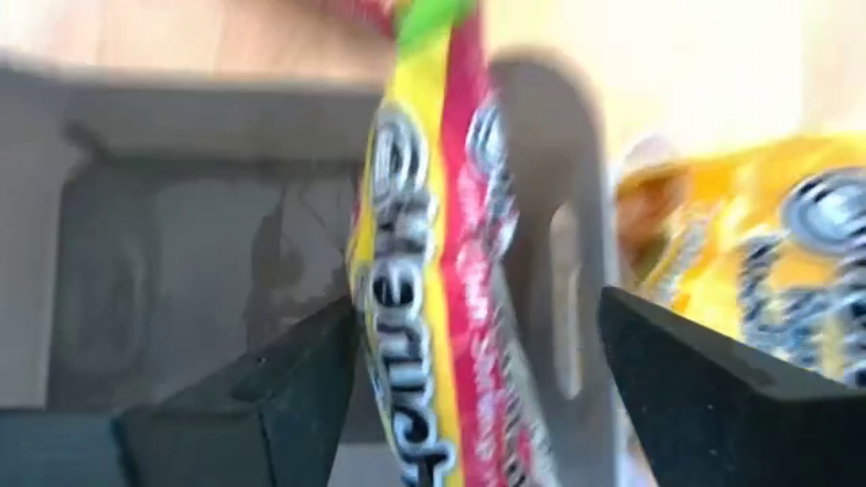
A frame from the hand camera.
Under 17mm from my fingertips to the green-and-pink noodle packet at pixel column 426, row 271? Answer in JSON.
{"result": false}
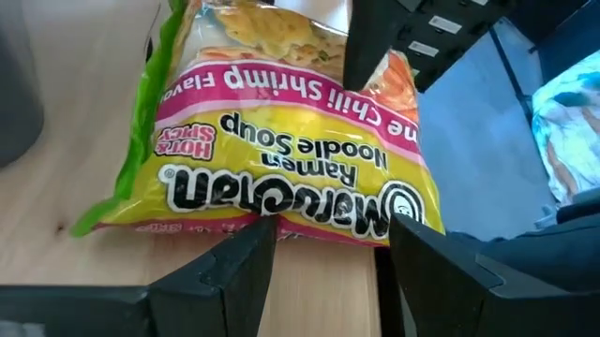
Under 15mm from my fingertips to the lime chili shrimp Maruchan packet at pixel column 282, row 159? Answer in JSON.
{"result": false}
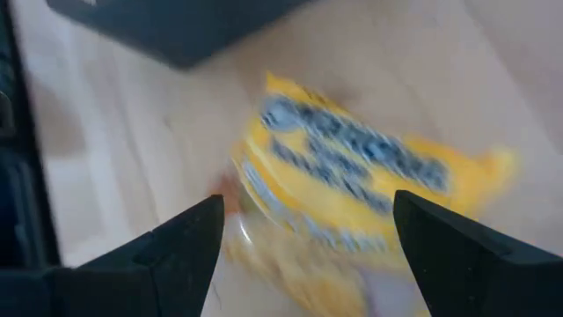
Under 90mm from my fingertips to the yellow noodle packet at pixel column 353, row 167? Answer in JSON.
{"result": true}
